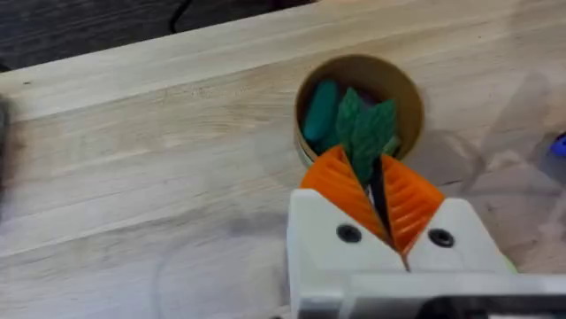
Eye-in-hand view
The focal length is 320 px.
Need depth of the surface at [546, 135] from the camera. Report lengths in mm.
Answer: Its depth is about 472 mm.
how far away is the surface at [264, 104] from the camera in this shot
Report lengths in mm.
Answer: Its depth is about 502 mm.
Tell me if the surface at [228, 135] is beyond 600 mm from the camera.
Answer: No
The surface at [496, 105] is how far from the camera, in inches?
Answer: 19 in, roughly.
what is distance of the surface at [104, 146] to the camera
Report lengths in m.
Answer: 0.48 m.
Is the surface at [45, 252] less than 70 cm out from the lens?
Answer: Yes
